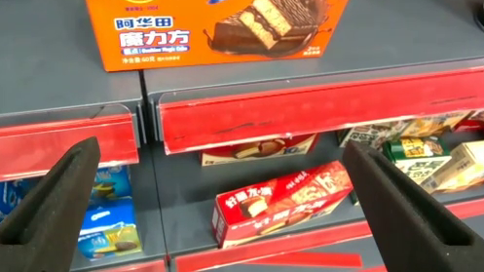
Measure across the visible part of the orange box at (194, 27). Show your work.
True span ≈ 18.5 cm
Endpoints: (93, 27), (335, 27)
Span in the image = 335 - 93 = 242 px
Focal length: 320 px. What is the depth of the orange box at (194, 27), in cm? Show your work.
Distance = focal length × true span / span in the image = 320 × 18.5 / 242 = 24.5 cm
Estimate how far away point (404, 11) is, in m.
0.321
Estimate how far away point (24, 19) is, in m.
0.281
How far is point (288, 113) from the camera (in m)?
0.268
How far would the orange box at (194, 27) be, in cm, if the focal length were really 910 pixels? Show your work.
Distance = focal length × true span / span in the image = 910 × 18.5 / 242 = 69.6 cm
